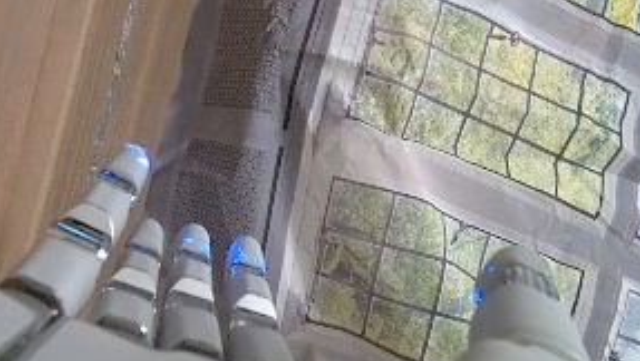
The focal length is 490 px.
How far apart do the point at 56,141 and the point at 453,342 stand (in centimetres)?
45.4

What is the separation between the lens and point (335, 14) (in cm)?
60.1

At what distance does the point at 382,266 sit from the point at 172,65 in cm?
31.7

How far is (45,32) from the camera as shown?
21.8 centimetres

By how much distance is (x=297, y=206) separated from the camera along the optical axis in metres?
0.585

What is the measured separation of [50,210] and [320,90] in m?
0.371

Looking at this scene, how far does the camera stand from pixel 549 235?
645mm

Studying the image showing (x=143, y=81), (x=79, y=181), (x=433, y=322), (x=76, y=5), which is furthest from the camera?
(x=433, y=322)

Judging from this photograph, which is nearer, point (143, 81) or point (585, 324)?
point (143, 81)

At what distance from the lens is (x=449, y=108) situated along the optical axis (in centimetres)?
61.3

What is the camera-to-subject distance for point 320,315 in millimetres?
590

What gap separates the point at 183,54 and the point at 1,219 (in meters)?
0.447

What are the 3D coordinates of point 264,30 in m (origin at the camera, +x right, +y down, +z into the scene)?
(-0.069, -0.160, 0.595)

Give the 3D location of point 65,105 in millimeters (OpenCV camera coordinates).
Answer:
(-139, -38, 257)

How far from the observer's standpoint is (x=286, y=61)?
588mm

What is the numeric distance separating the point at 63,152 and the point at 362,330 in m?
0.407

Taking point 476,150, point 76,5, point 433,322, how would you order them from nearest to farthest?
point 76,5 → point 433,322 → point 476,150

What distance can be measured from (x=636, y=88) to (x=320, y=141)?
415 millimetres

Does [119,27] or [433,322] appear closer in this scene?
[119,27]

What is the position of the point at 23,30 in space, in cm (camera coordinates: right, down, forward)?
(-12.3, -5.7, 19.5)

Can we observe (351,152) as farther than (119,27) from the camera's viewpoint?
Yes

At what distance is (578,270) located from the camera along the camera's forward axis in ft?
2.151

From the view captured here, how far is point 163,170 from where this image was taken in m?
0.590
